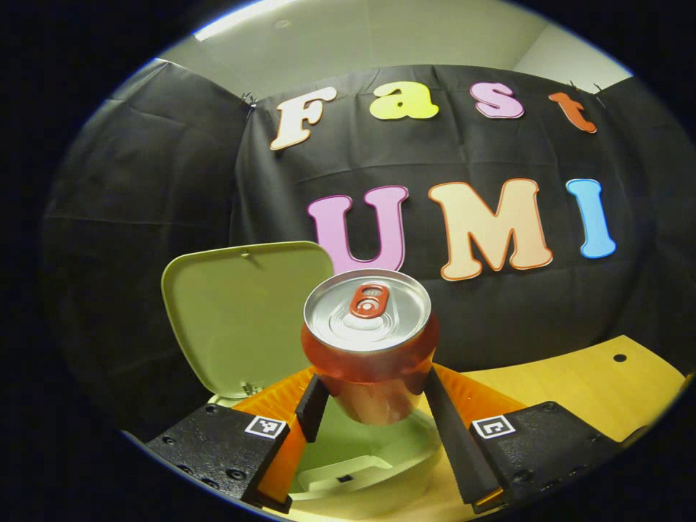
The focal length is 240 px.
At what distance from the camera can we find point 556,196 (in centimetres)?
41.4

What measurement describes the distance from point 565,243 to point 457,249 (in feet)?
1.08

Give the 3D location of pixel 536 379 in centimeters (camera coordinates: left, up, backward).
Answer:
(-47.4, -35.7, -36.3)

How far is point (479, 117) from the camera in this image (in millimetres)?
488

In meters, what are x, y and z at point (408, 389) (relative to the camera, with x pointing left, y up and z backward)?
(-0.027, -0.072, -0.094)

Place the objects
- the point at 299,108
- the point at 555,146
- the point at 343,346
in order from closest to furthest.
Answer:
the point at 343,346
the point at 555,146
the point at 299,108

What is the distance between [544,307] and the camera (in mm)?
450

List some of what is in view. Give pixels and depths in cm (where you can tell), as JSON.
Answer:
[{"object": "pop can", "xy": [370, 341], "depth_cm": 8.4}, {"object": "garbage bin", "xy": [366, 464]}]

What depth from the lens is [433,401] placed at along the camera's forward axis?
0.10 m

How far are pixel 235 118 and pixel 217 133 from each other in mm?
160

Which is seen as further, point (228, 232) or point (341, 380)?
point (228, 232)

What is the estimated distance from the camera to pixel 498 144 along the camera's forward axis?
1.561 ft

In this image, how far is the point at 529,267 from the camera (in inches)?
18.28

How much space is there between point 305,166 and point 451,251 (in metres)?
0.53

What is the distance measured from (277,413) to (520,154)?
2.538ft

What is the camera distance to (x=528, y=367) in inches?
16.93

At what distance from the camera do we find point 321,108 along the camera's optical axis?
662mm

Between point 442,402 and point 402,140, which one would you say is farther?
point 402,140
